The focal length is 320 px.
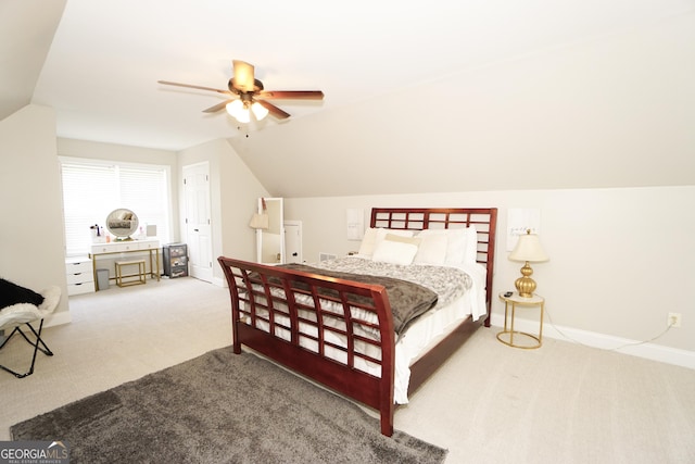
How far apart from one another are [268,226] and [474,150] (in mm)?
3619

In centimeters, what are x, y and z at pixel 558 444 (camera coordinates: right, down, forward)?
(121, 122, 184)

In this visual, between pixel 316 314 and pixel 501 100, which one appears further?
pixel 501 100

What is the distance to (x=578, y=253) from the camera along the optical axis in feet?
10.4

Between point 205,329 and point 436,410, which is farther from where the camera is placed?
point 205,329

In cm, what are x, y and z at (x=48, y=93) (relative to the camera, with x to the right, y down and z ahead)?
(-302, -139, 326)

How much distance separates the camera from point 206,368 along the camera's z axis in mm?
2691

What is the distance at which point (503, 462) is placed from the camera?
172 centimetres

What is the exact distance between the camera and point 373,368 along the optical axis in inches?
78.9

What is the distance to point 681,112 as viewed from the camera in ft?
7.46

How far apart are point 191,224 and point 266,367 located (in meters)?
4.28

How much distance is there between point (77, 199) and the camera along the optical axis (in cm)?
539

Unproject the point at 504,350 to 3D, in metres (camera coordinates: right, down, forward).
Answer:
(1.48, 1.12, 3.04)

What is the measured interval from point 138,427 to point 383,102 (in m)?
3.27

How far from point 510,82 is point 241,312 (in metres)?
2.97

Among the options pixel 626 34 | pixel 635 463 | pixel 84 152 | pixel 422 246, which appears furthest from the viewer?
pixel 84 152

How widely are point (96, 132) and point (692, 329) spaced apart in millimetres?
7351

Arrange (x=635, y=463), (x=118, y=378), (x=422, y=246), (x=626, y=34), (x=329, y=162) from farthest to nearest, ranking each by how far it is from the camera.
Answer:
(x=329, y=162), (x=422, y=246), (x=118, y=378), (x=626, y=34), (x=635, y=463)

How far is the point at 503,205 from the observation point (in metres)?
3.57

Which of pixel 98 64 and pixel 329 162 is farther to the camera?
pixel 329 162

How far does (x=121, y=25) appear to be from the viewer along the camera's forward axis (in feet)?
6.73

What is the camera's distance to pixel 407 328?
80.0 inches

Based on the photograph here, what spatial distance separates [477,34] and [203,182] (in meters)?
4.98
